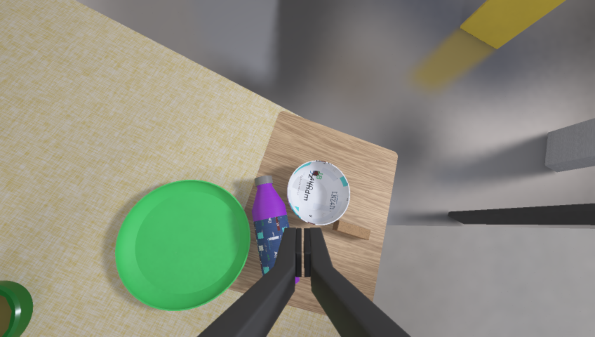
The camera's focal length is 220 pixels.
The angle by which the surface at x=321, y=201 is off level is 1°.
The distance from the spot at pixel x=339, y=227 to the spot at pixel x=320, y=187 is 82 millimetres.
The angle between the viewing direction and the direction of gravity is 17°.
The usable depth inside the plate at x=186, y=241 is 18 millimetres.
